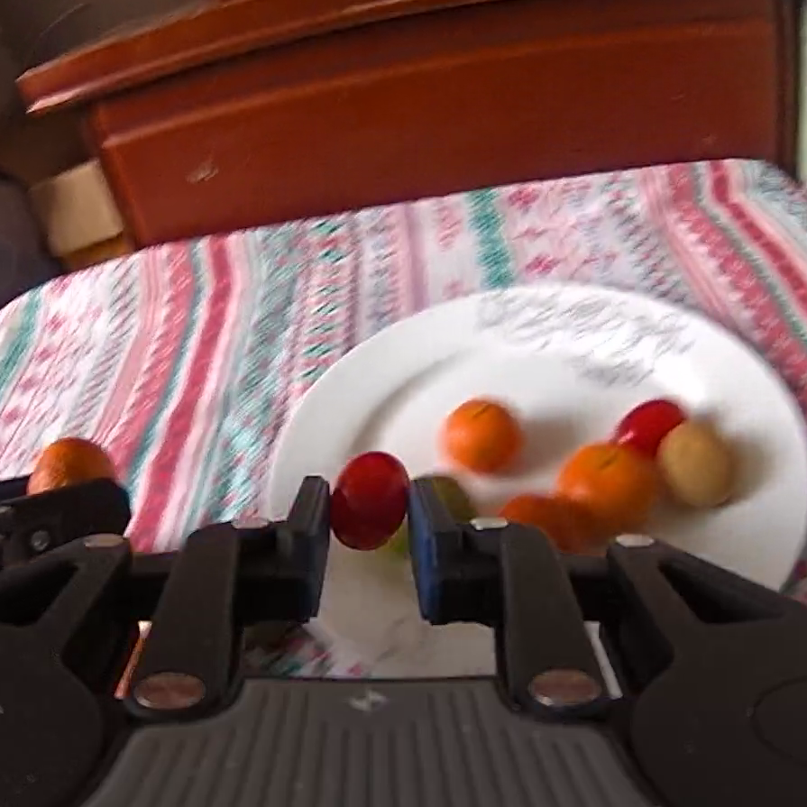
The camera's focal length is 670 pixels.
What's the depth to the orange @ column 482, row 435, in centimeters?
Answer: Maybe 23.7 cm.
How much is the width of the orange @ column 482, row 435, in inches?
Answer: About 1.1 in.
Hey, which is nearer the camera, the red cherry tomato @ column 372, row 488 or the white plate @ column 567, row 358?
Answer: The red cherry tomato, I think.
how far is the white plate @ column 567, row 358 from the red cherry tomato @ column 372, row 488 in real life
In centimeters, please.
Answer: roughly 17.5 cm
